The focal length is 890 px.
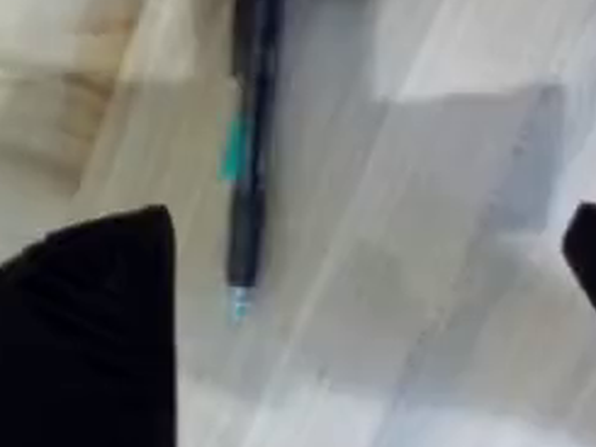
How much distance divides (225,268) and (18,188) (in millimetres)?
79

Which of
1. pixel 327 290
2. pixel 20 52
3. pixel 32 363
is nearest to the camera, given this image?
pixel 32 363

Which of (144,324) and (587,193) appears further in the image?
(587,193)

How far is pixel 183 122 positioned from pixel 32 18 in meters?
0.06

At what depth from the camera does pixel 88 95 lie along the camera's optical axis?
0.29 metres

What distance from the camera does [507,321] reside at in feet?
1.12

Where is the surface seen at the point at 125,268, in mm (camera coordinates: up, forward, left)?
(-9, 165, 33)

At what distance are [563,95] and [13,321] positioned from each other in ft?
0.75

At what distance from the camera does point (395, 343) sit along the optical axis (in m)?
0.34

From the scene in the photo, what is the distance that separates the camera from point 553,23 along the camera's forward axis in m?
0.31

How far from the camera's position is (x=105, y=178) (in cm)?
30.3

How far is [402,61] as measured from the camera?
305mm

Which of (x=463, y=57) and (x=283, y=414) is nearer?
(x=463, y=57)

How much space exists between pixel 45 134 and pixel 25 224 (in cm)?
3.4

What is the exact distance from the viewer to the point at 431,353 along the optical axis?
343 millimetres

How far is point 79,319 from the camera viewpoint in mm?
151

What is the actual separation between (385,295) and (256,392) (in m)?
0.06

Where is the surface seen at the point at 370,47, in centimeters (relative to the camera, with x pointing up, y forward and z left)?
(6.0, 30.2, -2.4)

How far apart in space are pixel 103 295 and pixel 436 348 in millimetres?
205

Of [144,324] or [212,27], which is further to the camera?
[212,27]

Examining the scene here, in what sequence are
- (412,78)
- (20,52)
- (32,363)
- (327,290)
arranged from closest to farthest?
1. (32,363)
2. (20,52)
3. (412,78)
4. (327,290)

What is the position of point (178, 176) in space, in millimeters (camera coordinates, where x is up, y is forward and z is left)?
(17, 306, 42)

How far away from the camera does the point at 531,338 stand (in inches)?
13.65
